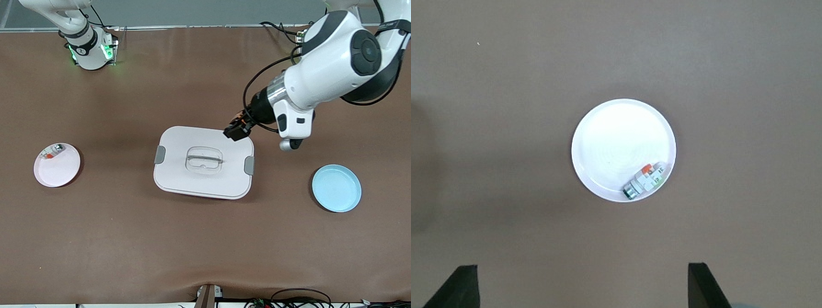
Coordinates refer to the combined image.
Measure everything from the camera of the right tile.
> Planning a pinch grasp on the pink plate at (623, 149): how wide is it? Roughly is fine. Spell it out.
One hundred eighty-five millimetres.
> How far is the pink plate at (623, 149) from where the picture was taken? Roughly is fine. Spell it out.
Six hundred thirty-eight millimetres.
